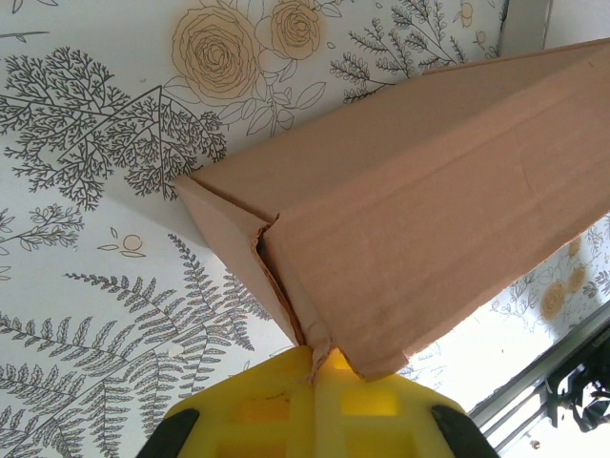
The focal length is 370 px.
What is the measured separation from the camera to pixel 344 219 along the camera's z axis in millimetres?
89

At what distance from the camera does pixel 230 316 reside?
192mm

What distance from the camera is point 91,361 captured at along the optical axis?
0.164 metres

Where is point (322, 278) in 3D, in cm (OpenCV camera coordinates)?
(0.3, 1.1, 8.4)

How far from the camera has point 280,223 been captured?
0.085 meters

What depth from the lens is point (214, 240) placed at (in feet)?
0.482

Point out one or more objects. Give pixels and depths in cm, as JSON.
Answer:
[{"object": "box", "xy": [429, 219], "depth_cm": 9.6}]

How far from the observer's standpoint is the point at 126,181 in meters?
0.156

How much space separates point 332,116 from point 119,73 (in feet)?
0.312

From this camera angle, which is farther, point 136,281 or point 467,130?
point 136,281

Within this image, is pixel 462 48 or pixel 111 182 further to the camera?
pixel 462 48

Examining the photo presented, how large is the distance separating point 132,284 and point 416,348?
0.427ft

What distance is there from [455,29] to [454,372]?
0.250 metres

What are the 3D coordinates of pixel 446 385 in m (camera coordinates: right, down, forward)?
(0.111, 0.124, 0.295)

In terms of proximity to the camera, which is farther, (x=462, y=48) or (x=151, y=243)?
(x=462, y=48)

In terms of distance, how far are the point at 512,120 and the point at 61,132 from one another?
15.9 cm

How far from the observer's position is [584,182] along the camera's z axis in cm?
11.6

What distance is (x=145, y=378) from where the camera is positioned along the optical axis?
0.177 metres
